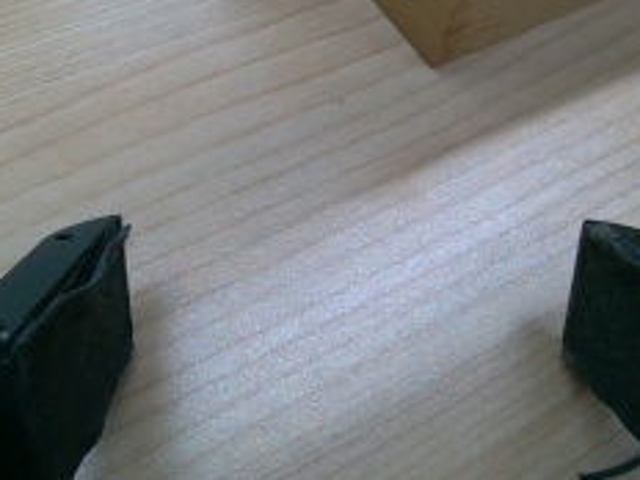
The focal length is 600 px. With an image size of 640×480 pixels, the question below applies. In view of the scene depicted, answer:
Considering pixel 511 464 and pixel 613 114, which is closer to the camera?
pixel 511 464

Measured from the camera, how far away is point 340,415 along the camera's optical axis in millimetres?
98

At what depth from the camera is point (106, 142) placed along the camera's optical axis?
0.122 metres

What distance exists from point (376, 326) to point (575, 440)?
0.120 feet

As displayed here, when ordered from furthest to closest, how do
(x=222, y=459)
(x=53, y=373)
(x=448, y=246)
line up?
(x=448, y=246), (x=222, y=459), (x=53, y=373)

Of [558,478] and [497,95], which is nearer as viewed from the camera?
[558,478]

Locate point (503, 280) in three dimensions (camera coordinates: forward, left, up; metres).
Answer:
(0.112, -0.033, -0.007)

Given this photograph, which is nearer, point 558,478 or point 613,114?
point 558,478

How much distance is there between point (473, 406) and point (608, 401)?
23mm

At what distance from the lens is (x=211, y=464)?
0.094 metres

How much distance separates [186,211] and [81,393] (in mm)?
50

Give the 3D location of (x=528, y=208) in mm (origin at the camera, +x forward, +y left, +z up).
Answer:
(119, -40, 6)

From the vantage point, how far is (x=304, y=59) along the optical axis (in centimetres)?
13.5

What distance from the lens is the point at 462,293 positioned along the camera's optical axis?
11.0 centimetres

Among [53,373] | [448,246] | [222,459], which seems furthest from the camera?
[448,246]

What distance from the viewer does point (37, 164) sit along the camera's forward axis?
119 millimetres

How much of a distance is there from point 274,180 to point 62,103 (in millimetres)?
50

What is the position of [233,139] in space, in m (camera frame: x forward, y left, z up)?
(0.124, 0.018, 0.021)

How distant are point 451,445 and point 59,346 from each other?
63mm

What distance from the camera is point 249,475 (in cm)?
9.3

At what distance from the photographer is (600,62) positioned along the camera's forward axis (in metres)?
0.138

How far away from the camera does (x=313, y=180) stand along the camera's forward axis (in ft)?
0.393

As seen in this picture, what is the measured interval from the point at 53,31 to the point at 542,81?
0.112 meters
